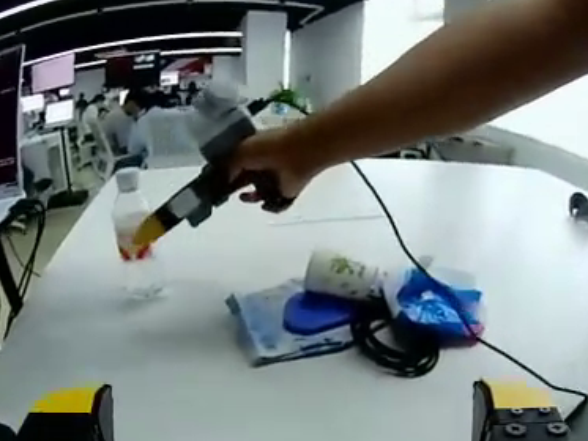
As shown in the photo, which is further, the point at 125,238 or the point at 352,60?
the point at 352,60

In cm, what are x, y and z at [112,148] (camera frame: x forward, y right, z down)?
(242.9, -148.6, -62.0)

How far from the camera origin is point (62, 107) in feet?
8.790

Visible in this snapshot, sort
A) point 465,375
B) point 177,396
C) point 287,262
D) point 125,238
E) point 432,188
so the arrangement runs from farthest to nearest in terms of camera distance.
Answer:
point 432,188 → point 287,262 → point 125,238 → point 465,375 → point 177,396

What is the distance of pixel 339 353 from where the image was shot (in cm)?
34.9

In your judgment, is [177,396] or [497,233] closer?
[177,396]

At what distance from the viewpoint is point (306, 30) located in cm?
599.0

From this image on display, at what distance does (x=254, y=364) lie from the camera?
12.94 inches

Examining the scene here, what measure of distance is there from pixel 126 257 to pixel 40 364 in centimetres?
18.1

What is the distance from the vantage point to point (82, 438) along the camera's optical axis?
6.2 centimetres

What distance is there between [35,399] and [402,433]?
1.226 ft

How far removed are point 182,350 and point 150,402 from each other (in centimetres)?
8.0

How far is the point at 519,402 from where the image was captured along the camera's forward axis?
0.077 m

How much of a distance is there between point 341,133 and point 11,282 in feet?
2.265

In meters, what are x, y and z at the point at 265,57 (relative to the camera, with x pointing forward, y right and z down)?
(5.431, -0.477, -2.912)

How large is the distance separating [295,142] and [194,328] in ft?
0.809

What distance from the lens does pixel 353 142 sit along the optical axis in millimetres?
295

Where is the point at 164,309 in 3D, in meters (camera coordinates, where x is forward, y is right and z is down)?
(0.406, -0.170, 0.116)

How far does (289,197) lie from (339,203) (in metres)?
0.468

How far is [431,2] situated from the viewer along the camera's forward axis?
2975 mm

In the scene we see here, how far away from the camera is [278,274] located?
1.648ft

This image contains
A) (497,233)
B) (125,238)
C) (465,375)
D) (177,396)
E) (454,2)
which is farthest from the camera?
(454,2)

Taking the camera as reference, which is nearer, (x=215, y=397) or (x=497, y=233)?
(x=215, y=397)
